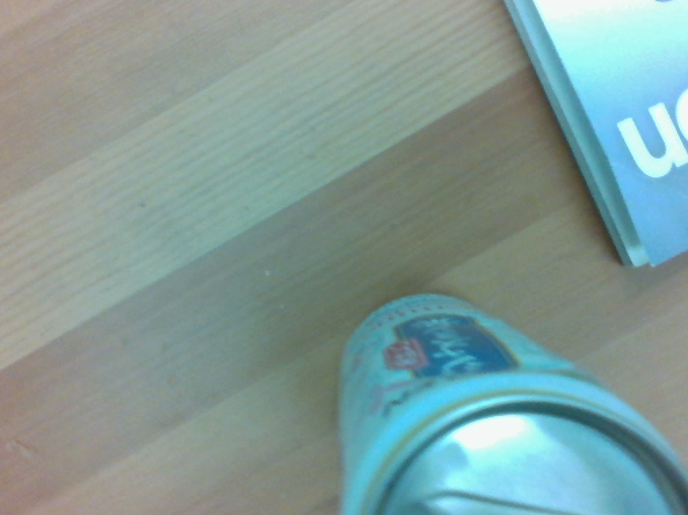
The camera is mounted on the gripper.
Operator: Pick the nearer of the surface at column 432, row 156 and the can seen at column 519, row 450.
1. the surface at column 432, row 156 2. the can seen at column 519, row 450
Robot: 2. the can seen at column 519, row 450
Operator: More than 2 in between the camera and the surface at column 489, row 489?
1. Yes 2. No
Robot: 1. Yes
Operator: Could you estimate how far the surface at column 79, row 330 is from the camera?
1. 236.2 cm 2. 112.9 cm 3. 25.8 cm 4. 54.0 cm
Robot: 3. 25.8 cm
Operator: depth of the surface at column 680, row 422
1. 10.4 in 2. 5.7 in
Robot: 1. 10.4 in
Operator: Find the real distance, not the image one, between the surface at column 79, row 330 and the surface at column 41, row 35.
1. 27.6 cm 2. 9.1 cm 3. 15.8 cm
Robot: 2. 9.1 cm
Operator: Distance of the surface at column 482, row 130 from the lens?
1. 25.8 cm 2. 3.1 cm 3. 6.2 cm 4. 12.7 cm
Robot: 1. 25.8 cm
